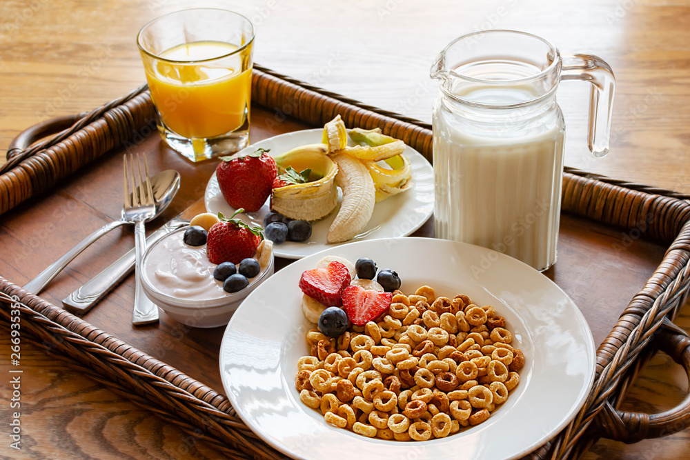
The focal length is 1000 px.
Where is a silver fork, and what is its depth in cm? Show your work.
Pixel: (140, 215)
Opposite edges: (137, 153), (144, 323)
Size in pixels = sqrt((144 - 137)^2 + (323 - 153)^2) = 170 px
True size ≈ 11.8 cm
Depth = focal length * true size / size in pixels = 1000 * 11.8 / 170 = 69.4 cm
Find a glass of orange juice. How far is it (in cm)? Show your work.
Pixel: (200, 78)
Opposite edges: (190, 10), (210, 157)
Size in pixels = sqrt((210 - 190)^2 + (157 - 10)^2) = 148 px
True size ≈ 11.2 cm
Depth = focal length * true size / size in pixels = 1000 * 11.2 / 148 = 75.7 cm
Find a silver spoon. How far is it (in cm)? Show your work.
Pixel: (161, 201)
Opposite edges: (26, 290), (178, 178)
Size in pixels = sqrt((178 - 26)^2 + (290 - 178)^2) = 189 px
True size ≈ 13.4 cm
Depth = focal length * true size / size in pixels = 1000 * 13.4 / 189 = 70.9 cm
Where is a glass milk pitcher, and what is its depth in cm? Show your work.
Pixel: (507, 140)
Opposite edges: (495, 250), (521, 32)
Size in pixels = sqrt((521 - 495)^2 + (250 - 32)^2) = 220 px
True size ≈ 13.2 cm
Depth = focal length * true size / size in pixels = 1000 * 13.2 / 220 = 60.0 cm
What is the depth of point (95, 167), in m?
0.764
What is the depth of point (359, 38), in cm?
97.9
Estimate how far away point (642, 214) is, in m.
0.664
